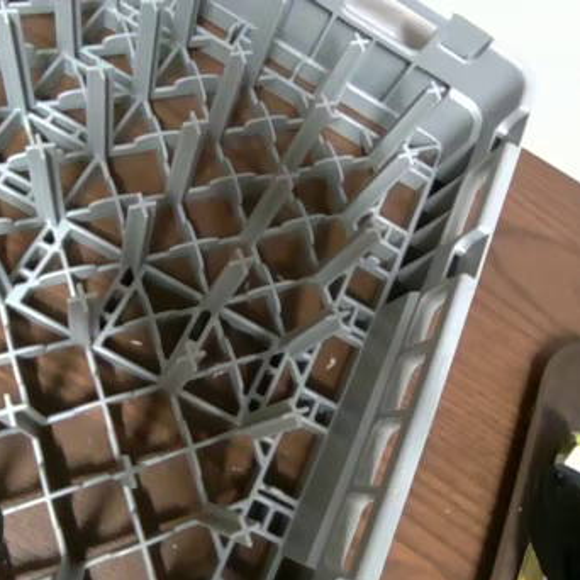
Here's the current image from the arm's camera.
how far left-right is the grey plastic lattice dish rack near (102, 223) relative to the hand
Use cm. Don't use digits.

left nine centimetres

Determine if the end effector, advanced 55 centimetres along its pointing direction, would still be short of the grey plastic lattice dish rack. Yes or no?

no

